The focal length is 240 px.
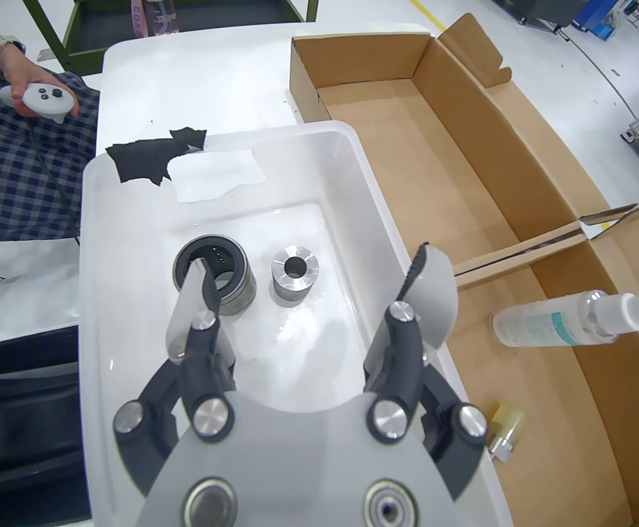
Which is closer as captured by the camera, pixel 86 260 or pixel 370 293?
pixel 86 260

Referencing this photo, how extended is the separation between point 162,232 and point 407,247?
260 millimetres

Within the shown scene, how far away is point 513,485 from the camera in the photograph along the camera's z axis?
0.620 ft

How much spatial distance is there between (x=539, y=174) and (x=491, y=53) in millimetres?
278

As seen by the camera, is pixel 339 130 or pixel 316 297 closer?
pixel 339 130

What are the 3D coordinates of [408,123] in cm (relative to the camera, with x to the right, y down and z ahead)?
(14.0, -18.9, 33.7)

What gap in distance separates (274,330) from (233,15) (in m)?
0.99

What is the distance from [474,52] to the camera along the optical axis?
0.35 metres

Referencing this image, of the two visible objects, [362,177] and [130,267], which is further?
[130,267]

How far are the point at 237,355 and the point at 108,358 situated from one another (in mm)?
96

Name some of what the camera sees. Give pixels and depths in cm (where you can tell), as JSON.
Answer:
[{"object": "bearing", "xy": [219, 278]}, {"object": "bushing", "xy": [294, 272], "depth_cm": 20.4}]

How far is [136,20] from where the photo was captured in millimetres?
565

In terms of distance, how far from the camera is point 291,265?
0.655 feet

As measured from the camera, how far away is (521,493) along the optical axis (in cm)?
18.7

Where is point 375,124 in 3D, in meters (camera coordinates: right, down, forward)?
(0.091, -0.182, 0.329)

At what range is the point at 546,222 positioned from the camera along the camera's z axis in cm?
24.6

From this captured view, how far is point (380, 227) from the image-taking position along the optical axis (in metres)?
0.17

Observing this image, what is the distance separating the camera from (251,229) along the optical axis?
256 millimetres
